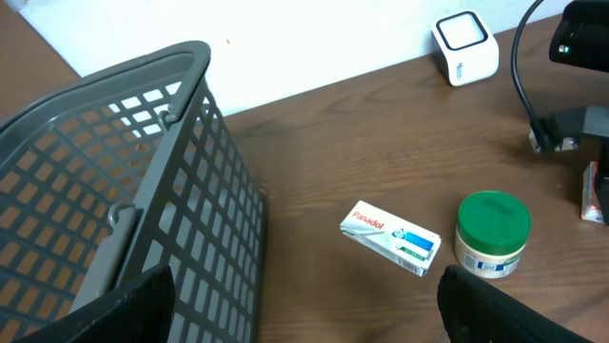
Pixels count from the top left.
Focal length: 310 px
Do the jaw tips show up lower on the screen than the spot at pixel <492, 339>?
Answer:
No.
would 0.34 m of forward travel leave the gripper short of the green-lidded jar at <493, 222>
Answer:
No
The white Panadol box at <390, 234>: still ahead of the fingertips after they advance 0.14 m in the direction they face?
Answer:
Yes
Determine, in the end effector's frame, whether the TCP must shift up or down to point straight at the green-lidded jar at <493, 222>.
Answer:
Go down.
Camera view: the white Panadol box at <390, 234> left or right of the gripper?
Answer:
For the white Panadol box at <390, 234>, it's right.
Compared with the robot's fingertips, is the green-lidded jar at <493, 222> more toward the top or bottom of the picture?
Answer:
The green-lidded jar at <493, 222> is nearer the top of the picture than the robot's fingertips.
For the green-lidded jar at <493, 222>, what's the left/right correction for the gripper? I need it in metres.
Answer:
0.188 m right, more or less.
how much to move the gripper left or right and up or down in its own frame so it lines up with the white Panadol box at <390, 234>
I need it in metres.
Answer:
Move 0.107 m right and 0.172 m down.
